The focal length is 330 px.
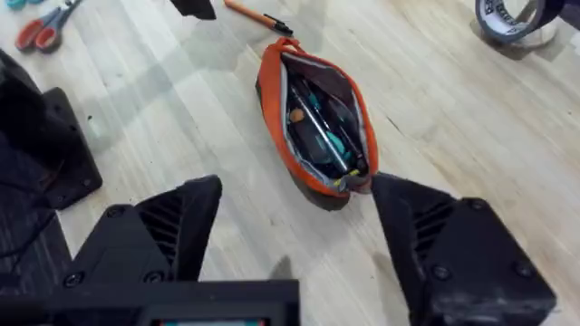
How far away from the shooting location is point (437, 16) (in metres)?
0.52

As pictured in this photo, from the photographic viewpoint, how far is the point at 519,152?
0.42 meters

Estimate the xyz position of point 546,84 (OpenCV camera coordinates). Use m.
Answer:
(0.348, -0.101, 0.455)

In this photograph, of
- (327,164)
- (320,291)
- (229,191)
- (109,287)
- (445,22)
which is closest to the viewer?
(109,287)

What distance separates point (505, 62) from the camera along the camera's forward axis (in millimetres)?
475

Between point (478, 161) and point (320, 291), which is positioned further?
point (478, 161)

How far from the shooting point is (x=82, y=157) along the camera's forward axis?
0.47 meters

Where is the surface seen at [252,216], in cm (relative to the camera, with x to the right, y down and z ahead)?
(-5.3, 7.5, 42.2)

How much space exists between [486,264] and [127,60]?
0.59m

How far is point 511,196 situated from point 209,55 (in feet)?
1.54

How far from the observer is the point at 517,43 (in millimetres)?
479

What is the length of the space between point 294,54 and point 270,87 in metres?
0.05

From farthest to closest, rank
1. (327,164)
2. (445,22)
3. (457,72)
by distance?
(445,22) > (457,72) > (327,164)

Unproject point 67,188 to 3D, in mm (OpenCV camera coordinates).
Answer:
(-309, 42, 451)

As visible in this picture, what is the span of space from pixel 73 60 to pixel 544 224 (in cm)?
72.6

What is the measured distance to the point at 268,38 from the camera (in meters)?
0.54

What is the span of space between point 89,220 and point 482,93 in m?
0.56

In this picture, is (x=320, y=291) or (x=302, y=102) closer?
(x=320, y=291)

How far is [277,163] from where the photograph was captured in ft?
1.47

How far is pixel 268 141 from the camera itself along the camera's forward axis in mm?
462

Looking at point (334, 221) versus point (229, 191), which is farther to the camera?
point (229, 191)

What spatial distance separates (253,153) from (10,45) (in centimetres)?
50.0

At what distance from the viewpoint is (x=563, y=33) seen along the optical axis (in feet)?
1.59
